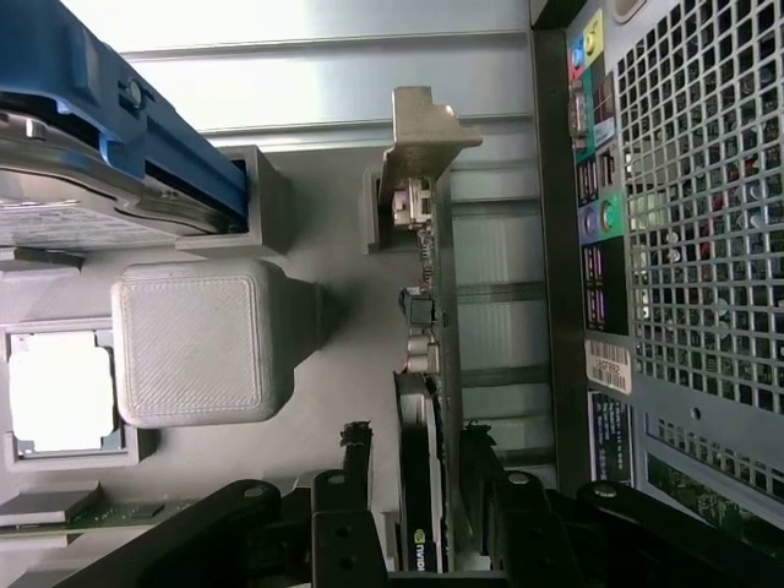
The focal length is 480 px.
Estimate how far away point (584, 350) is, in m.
0.214
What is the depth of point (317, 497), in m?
0.098
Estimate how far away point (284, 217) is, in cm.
21.5
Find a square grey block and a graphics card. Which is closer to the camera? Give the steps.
Square grey block: at (202, 343), depth ≈ 8.2 cm
Graphics card: at (419, 502), depth ≈ 14.9 cm
Comparison: 8.2 < 14.9
Closer to the camera: square grey block
